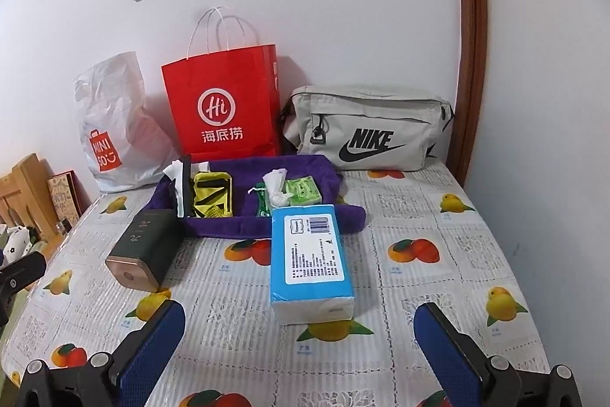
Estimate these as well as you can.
Operator: Does the blue tissue pack seen at <309, 256> exceed the width that fits between gripper fingers opened to 190mm?
Robot: Nope
Operator: In camera-relative terms, what left/right, up/down and forward/back movement carries the purple tray seen at <224, 228> to the position of the blue tissue pack seen at <309, 256>? (Unit: mm) A rough figure will do. Use signs: + is right and up and forward.
Robot: [130, -32, -103]
